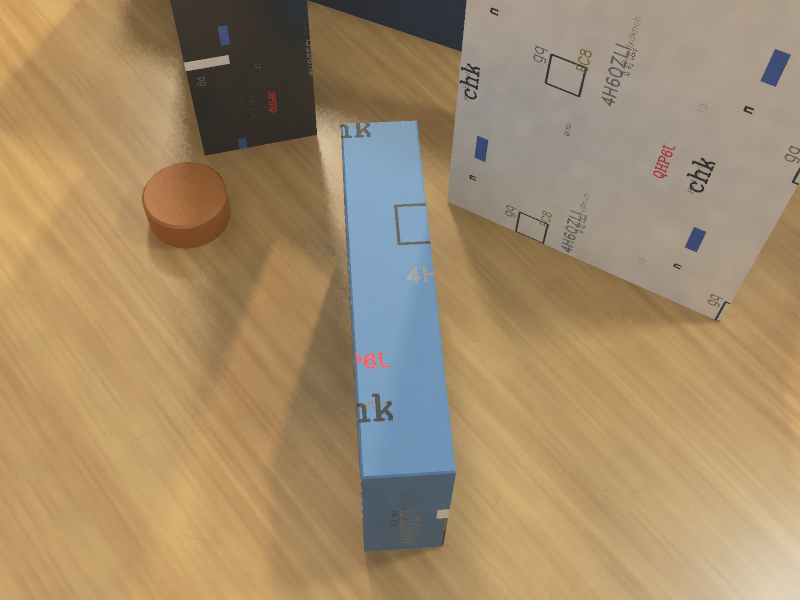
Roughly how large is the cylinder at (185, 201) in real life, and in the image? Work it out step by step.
Real span ≈ 4.7 cm
Edge pixels: (176, 163), (197, 246)
Span in the image = √((197 − 176)² + (246 − 163)²) = 86 px
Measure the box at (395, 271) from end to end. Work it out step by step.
Real span ≈ 19.2 cm
Edge pixels: (387, 122), (411, 547)
Span in the image = √((411 − 387)² + (547 − 122)²) = 426 px
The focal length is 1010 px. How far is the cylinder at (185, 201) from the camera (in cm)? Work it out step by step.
Depth = focal length × real span ÷ span in the image = 1010 × 4.7 ÷ 86 = 55.2 cm
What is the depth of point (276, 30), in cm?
50.2
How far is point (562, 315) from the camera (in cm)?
51.6
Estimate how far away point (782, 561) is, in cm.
45.1
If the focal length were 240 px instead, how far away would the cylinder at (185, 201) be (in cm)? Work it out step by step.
Depth = focal length × real span ÷ span in the image = 240 × 4.7 ÷ 86 = 13.1 cm
